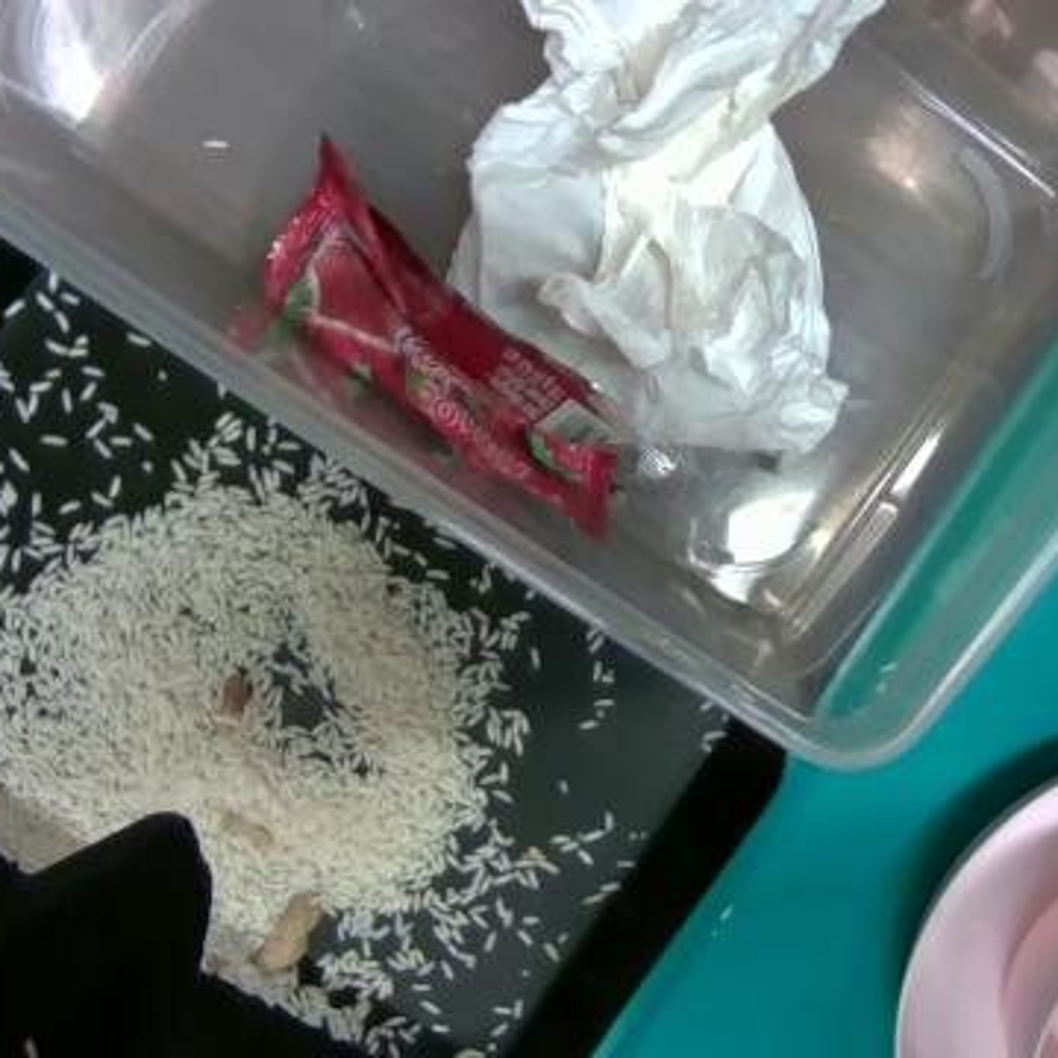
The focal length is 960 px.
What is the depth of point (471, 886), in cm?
30.0
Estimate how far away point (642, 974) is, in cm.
29.1
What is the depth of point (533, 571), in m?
0.199
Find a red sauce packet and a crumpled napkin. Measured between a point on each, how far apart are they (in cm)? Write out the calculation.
Red sauce packet: pixel (445, 351), depth ≈ 25.5 cm
Crumpled napkin: pixel (665, 251), depth ≈ 25.1 cm
Offset across the image ≈ 6.4 cm
Depth offset = 25.5 - 25.1 = 0.4 cm
Total distance = sqrt(offset across the image^2 + depth offset^2) = sqrt(6.4^2 + 0.4^2) = 6.4 cm
